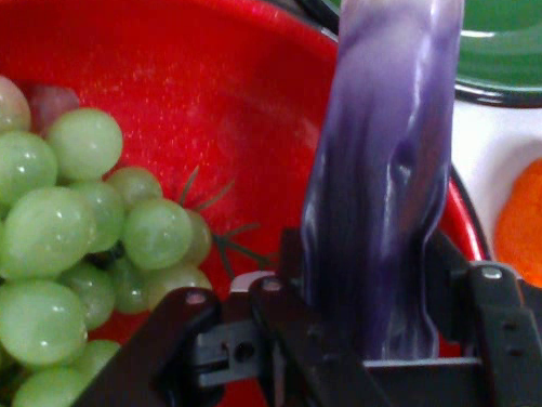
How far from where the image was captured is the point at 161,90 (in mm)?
232

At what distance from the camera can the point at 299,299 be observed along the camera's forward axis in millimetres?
137

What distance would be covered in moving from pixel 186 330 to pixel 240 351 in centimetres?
2.0

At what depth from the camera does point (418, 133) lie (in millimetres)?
160

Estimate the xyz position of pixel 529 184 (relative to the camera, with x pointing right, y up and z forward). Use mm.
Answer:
(96, 7, 248)

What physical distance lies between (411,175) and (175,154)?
10.2 cm

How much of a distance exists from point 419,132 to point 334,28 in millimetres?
71

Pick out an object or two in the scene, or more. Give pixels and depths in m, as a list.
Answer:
- eggplant (387, 151): 0.161 m
- red plate (176, 42): 0.219 m

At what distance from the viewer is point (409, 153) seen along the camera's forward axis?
0.530ft

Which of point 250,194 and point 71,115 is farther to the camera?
point 250,194

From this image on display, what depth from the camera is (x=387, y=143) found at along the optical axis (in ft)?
0.526

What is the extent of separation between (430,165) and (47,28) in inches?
4.92

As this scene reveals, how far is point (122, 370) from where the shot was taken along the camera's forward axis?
0.116 m

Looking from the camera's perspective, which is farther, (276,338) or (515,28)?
(515,28)

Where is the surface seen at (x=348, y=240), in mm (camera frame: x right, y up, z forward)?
(20, -10, 170)

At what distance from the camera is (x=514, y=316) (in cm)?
12.5

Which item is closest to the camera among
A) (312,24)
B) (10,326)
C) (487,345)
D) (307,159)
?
(487,345)

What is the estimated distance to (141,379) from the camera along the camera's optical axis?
11.3 centimetres
